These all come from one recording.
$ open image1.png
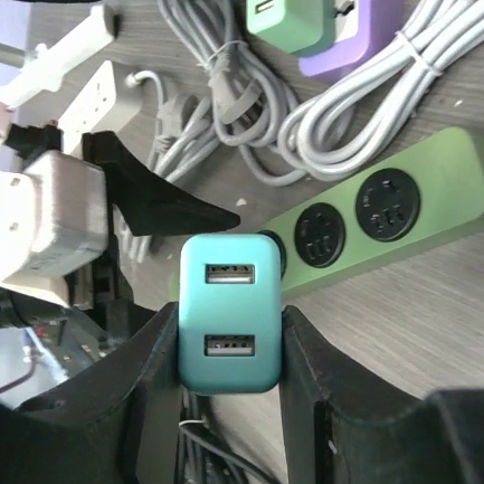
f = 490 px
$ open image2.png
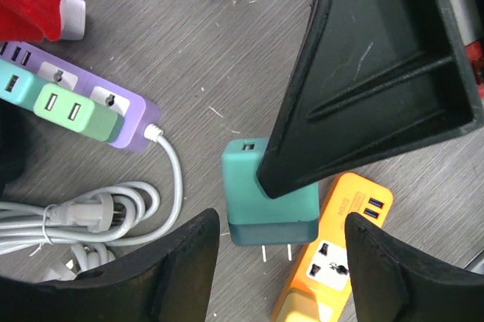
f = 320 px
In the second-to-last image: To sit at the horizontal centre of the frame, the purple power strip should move left.
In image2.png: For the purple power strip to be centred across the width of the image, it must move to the right.
